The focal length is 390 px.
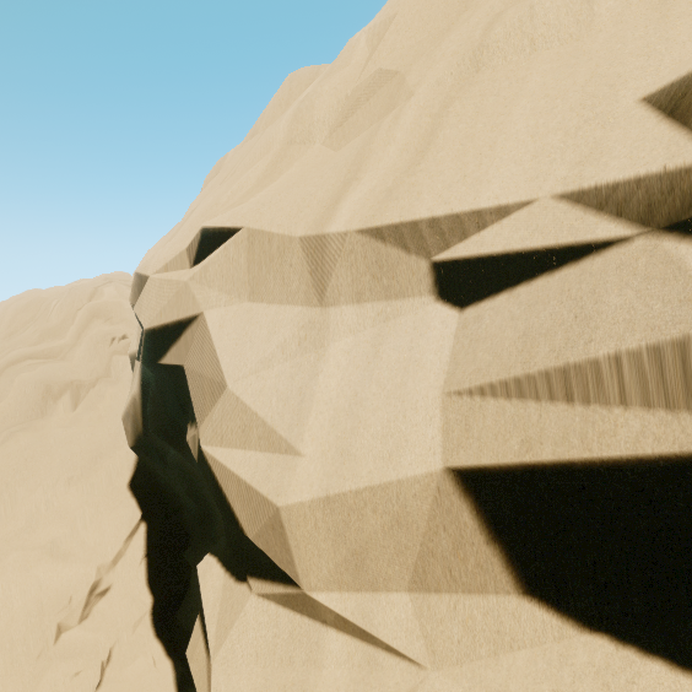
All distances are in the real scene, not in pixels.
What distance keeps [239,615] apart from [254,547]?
0.51 metres

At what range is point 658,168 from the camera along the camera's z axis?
1607 millimetres

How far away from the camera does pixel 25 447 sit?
1008 centimetres

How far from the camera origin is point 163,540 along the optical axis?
454 inches

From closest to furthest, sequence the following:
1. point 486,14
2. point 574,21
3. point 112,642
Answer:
point 574,21 < point 486,14 < point 112,642

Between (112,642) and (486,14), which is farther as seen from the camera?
(112,642)

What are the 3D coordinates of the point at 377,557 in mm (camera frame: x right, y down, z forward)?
(180, 1263, 2333)

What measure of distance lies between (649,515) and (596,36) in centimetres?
291

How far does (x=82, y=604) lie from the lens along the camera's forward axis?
9.34 m

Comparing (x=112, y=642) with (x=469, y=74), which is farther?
(x=112, y=642)

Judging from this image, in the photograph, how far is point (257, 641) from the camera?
2817mm

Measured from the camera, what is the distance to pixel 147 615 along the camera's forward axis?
1055cm

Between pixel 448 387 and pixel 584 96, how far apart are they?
1.80 metres

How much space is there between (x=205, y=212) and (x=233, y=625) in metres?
4.08

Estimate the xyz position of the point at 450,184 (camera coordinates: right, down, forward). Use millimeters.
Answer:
(628, -978, 2431)

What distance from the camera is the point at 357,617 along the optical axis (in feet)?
7.85

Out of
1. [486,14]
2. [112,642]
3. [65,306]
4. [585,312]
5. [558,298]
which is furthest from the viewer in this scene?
[65,306]

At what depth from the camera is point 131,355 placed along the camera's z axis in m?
9.01

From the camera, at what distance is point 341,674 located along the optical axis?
2439 millimetres

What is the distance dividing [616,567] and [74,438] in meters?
12.6

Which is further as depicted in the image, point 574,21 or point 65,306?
point 65,306

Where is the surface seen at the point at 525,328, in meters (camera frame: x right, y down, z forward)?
(0.85, -0.08, 1.93)

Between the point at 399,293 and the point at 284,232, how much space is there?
122 centimetres
